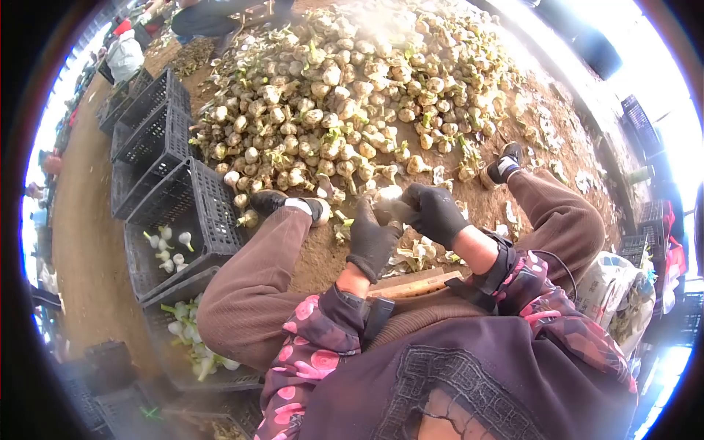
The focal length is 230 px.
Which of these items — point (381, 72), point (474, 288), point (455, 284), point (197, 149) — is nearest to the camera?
point (474, 288)

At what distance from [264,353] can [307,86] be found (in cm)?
69.6

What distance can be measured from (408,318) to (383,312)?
0.040 meters

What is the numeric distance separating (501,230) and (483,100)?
1.448 ft

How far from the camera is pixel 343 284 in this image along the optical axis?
31.4cm

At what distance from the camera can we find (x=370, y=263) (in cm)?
31.6

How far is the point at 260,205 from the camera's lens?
24.94 inches

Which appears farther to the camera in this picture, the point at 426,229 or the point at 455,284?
the point at 455,284

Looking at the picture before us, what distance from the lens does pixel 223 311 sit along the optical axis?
0.294 metres

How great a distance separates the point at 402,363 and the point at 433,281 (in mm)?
321

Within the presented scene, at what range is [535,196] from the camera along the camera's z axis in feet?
1.485

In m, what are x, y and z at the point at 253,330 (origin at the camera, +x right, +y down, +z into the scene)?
(-0.182, 0.166, 0.300)

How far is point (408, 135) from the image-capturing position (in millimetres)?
689

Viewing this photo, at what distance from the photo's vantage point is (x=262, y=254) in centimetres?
42.0

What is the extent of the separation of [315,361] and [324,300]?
9.3 cm

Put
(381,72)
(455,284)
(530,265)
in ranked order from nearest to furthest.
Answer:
(530,265), (455,284), (381,72)

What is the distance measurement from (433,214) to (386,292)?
24.0 cm

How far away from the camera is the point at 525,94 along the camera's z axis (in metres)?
0.686

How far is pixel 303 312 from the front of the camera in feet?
0.972

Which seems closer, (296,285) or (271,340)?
(271,340)

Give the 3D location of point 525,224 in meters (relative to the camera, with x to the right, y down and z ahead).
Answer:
(0.556, -0.010, 0.657)

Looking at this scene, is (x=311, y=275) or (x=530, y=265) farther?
(x=311, y=275)

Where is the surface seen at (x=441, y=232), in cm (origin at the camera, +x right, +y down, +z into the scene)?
(11.0, 0.9, 32.6)
